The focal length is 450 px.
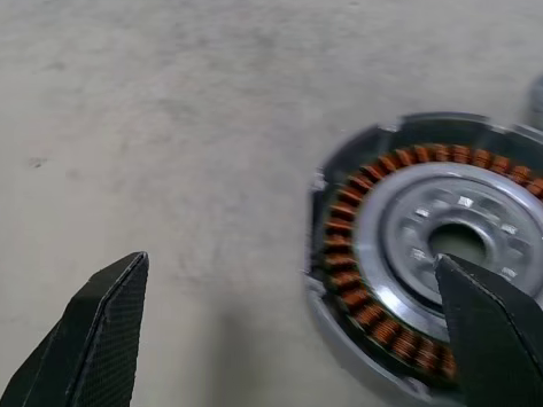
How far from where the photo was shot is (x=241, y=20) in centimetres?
23.4

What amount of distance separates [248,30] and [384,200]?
0.13 m

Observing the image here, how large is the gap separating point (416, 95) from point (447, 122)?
0.155 ft

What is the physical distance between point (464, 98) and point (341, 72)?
0.05 meters

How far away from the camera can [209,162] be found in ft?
0.60

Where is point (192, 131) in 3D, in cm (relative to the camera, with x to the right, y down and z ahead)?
(-3.4, -3.1, 19.4)

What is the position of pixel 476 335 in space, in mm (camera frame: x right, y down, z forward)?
(38, 24, 86)

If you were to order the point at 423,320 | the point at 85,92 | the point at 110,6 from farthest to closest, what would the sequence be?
the point at 110,6, the point at 85,92, the point at 423,320

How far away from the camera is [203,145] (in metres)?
0.19

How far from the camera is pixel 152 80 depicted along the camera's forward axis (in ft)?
0.70

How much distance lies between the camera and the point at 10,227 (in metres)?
0.17

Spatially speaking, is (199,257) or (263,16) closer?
(199,257)

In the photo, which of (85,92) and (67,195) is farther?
(85,92)

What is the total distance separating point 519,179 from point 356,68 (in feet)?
0.30

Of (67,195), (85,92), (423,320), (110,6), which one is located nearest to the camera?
(423,320)

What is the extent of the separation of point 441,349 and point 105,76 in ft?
0.62

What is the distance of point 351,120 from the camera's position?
7.48 inches

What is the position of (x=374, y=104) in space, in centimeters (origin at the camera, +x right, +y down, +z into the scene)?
(4.3, -4.2, 19.4)

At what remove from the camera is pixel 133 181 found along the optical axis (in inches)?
7.14

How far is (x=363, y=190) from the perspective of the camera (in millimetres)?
146

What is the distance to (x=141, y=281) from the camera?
0.10 metres

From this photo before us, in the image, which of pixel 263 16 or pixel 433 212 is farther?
pixel 263 16

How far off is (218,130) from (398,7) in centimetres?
11.7
